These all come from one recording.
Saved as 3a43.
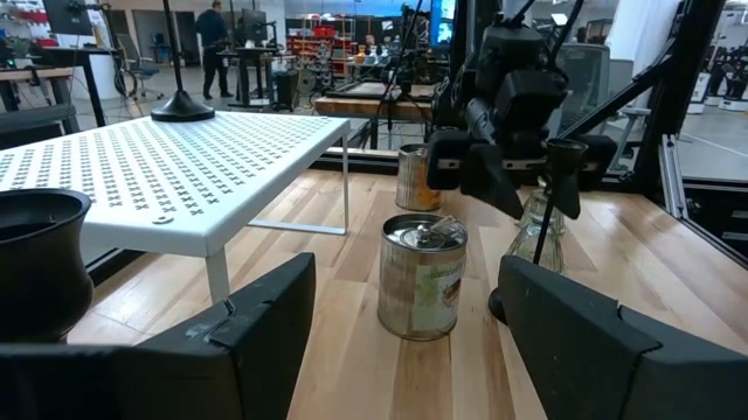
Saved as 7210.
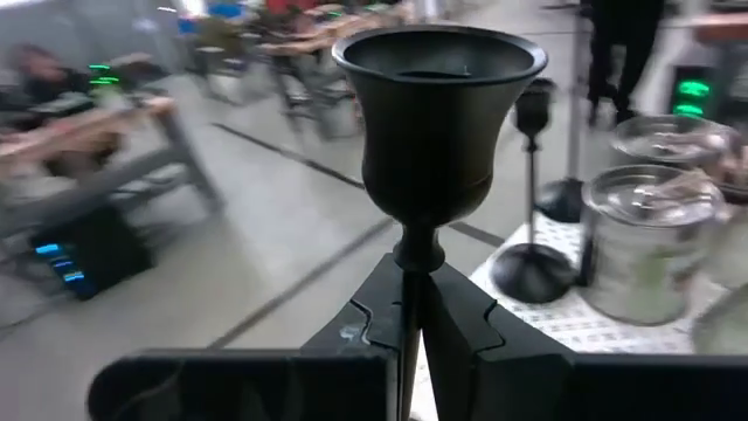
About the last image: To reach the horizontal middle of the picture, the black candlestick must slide left.
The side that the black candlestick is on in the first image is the left.
